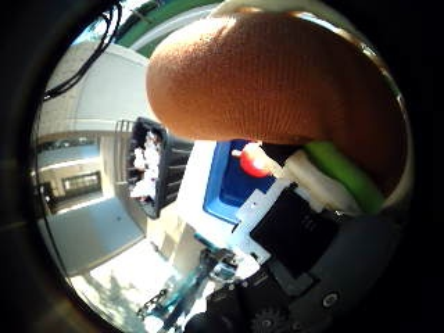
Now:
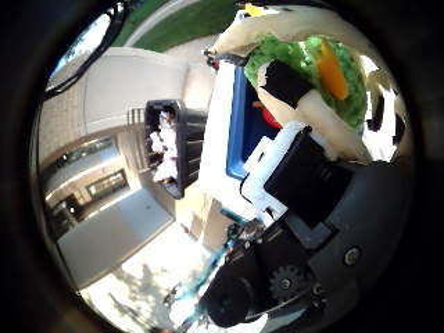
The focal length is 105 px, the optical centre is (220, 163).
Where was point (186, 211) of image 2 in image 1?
[158, 230]
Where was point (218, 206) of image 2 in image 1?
[192, 231]
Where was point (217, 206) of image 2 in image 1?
[190, 231]
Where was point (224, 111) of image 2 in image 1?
[207, 150]
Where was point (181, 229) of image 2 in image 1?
[151, 247]
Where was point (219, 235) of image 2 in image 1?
[191, 258]
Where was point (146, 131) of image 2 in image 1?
[131, 144]
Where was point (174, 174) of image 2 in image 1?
[151, 194]
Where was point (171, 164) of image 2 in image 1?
[150, 184]
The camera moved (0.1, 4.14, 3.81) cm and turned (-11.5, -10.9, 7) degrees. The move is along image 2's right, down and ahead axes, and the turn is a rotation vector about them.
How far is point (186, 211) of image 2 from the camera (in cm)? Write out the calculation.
Same point in image 1: (158, 230)
Lens distortion: too large to triangulate
Depth ≈ 225.8 cm
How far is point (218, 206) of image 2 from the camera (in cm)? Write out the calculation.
Same point in image 1: (192, 231)
Lens distortion: too large to triangulate
Depth ≈ 161.6 cm
